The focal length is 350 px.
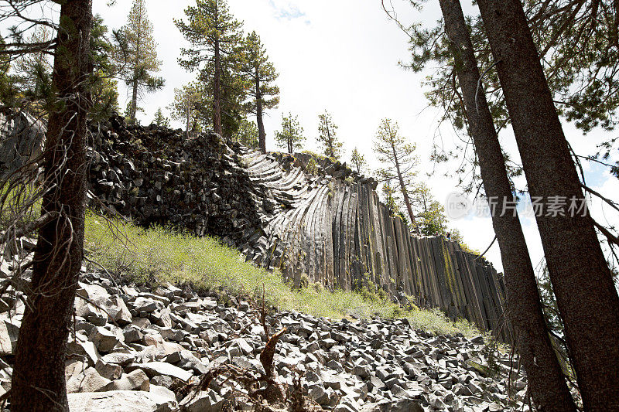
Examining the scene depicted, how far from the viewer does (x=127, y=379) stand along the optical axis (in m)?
3.11

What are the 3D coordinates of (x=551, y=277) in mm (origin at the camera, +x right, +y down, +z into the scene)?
(1908, 568, 2795)

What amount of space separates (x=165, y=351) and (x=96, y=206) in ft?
22.3

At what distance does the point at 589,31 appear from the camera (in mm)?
4465

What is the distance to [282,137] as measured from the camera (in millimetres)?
26828

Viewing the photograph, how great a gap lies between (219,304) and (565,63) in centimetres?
670

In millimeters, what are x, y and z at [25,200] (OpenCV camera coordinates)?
(-1871, -36, 2330)

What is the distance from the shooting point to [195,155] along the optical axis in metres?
12.0

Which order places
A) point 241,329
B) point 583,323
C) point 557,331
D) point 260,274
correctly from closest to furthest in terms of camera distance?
point 583,323
point 557,331
point 241,329
point 260,274

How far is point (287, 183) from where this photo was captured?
1447 cm

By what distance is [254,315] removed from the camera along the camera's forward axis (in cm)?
648

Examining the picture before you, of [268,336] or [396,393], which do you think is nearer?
[268,336]

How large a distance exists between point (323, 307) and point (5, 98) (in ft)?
27.5

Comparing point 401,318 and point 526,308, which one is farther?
point 401,318

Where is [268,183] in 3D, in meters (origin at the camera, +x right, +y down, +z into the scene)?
(-1.57, -0.85, 13.40)

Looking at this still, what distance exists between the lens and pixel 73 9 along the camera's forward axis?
2.68 m

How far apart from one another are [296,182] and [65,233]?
12741 mm

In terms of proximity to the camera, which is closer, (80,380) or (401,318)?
(80,380)

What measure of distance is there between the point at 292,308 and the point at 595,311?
6711 millimetres

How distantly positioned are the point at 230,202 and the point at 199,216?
3.95 feet

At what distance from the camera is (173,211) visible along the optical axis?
10.8m

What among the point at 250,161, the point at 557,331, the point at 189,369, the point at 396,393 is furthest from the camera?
the point at 250,161

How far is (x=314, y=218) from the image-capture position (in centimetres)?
1371
